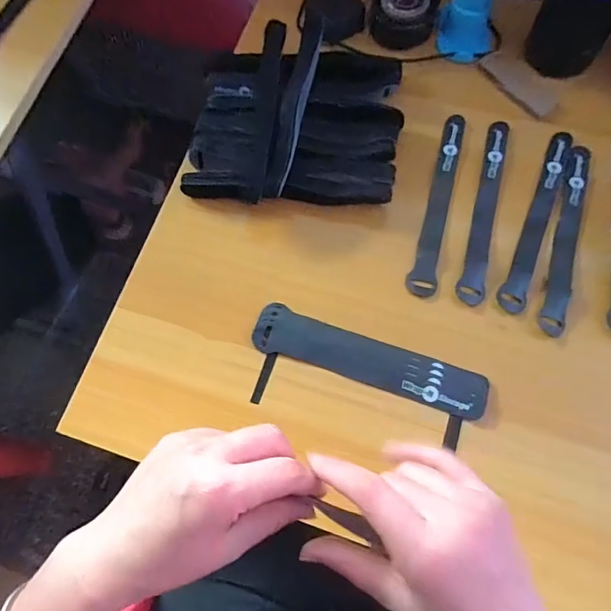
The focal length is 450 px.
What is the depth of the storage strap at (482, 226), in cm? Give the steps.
Opposite edges: (495, 122), (468, 306)
Physical size: about 17.3 cm
Size in pixels = sqrt((495 - 468)^2 + (306 - 122)^2) = 186 px
Depth = focal length * physical size / size in pixels = 450 * 17.3 / 186 = 41.9 cm
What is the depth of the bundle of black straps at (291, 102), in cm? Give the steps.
Opposite edges: (194, 124), (403, 124)
Physical size: about 20.5 cm
Size in pixels = 403 - 194 = 209 px
Depth = focal length * physical size / size in pixels = 450 * 20.5 / 209 = 44.1 cm
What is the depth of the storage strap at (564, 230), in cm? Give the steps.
Opposite edges: (584, 147), (549, 337)
Physical size: about 17.4 cm
Size in pixels = sqrt((584 - 549)^2 + (337 - 147)^2) = 193 px
Depth = focal length * physical size / size in pixels = 450 * 17.4 / 193 = 40.6 cm
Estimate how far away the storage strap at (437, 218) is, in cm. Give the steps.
Opposite edges: (451, 115), (419, 298)
Physical size: about 17.5 cm
Size in pixels = sqrt((451 - 419)^2 + (298 - 115)^2) = 186 px
Depth = focal length * physical size / size in pixels = 450 * 17.5 / 186 = 42.3 cm
